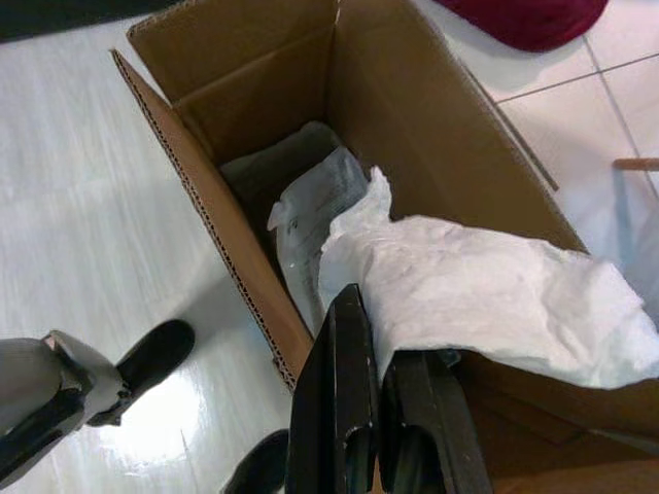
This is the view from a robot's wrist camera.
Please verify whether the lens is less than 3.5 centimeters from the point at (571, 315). Nope.
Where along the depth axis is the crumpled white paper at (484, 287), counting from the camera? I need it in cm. Looks like 8.2 centimeters.
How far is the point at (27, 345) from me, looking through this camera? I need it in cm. That's 30.9 centimeters.
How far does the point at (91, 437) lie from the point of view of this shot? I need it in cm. It's about 57.4 centimeters away.
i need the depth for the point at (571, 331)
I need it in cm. Its depth is about 7.7 centimeters.
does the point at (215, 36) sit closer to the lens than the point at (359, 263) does Nope.
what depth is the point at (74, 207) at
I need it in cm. Its depth is about 63.3 centimeters.
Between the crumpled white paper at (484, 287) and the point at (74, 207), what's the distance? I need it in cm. Looks like 69.6 centimeters.
